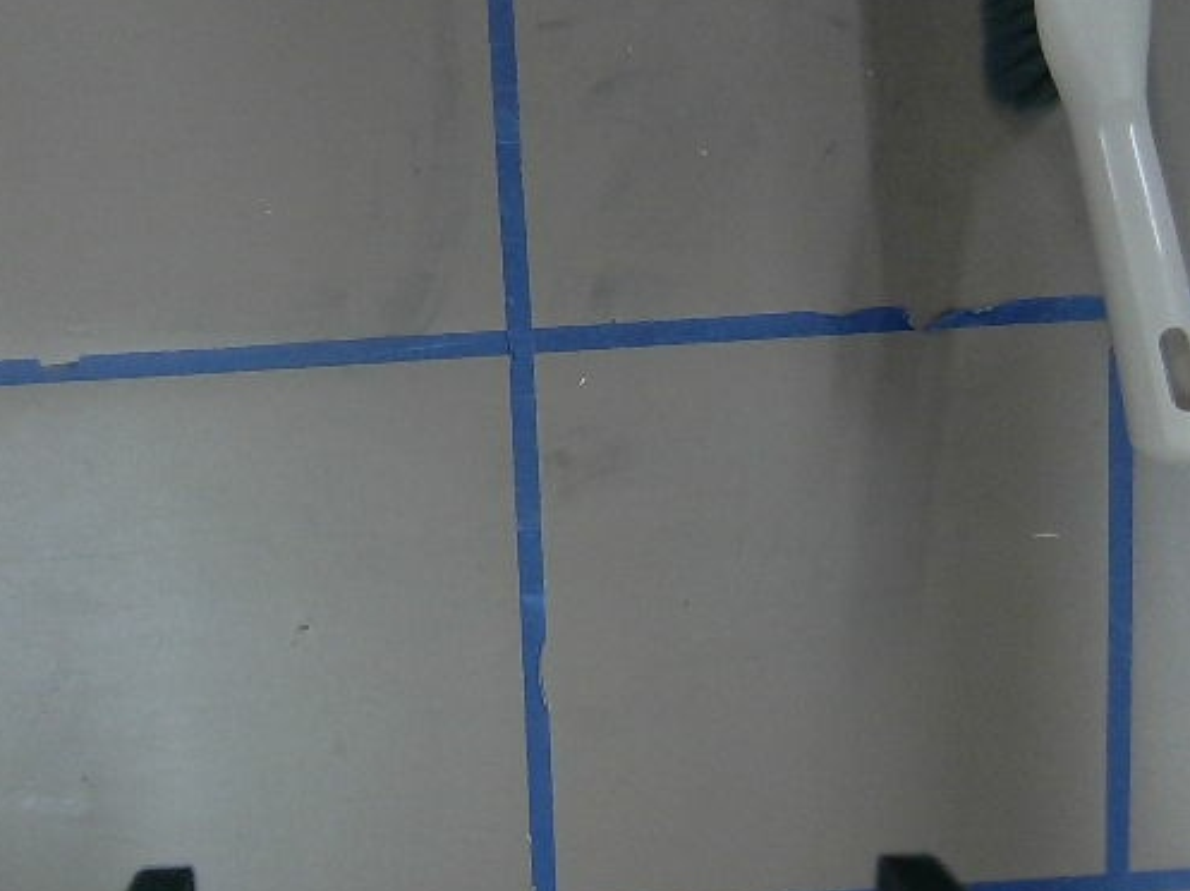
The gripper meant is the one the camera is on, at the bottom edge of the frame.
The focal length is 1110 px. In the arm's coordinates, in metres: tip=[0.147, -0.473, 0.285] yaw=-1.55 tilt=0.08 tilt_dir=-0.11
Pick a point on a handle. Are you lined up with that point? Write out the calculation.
Handle: pixel (1157, 346)
Going straight down, the gripper lands at: (478, 609)
Gap right in the image ~ 0.218 m
Gap up in the image ~ 0.092 m
Image right, in the arm's axes = (cos(yaw), sin(yaw)) = (cos(-1.55), sin(-1.55)) = (0.021, -1.000)
Image up, in the arm's axes = (-sin(yaw), cos(yaw)) = (1.000, 0.021)
Move = gap right * image right + gap up * image up = 0.218 * (0.021, -1.000) + 0.092 * (1.000, 0.021) = (0.097, -0.216) m
Goal = tip + move = (0.147, -0.473) + (0.097, -0.216) = (0.244, -0.689) m
Length of the move = sqrt(0.097**2 + (-0.216)**2) = 0.237 m
Lined up (within 0.02 m)? 0.237 >= 0.02, so no
